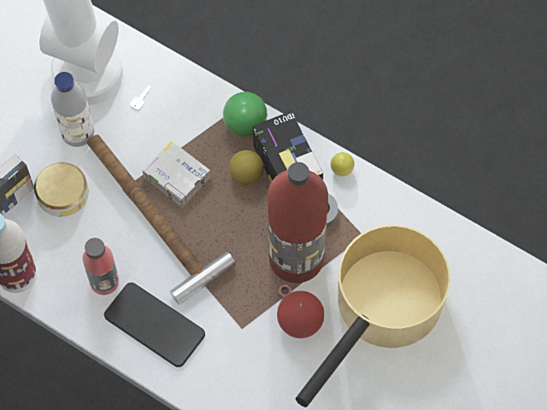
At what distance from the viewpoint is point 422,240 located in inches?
89.84

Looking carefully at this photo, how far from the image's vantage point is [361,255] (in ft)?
7.663

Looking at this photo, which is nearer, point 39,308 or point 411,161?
point 39,308

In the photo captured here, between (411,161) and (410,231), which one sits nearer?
(410,231)

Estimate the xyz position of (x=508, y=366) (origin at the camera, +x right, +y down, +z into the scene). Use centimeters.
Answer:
(36.3, 25.0, 227.5)

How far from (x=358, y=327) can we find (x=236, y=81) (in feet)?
4.420

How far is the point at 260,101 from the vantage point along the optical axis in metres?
2.403

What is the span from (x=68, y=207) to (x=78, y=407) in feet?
2.855

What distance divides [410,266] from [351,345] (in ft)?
0.710

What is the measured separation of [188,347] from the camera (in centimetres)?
228.2

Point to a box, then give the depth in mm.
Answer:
[176,173], 2384 mm

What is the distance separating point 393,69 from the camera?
345.5 centimetres

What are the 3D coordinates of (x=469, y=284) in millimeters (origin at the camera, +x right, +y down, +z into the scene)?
(310, 126, 2333)

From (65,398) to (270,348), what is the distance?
3.141ft

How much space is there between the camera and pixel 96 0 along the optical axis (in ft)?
11.613

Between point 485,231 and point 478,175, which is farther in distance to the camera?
point 478,175

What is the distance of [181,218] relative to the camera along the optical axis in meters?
2.382

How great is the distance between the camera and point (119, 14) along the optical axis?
352.3 cm

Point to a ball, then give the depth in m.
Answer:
(246, 167), 2.360 m
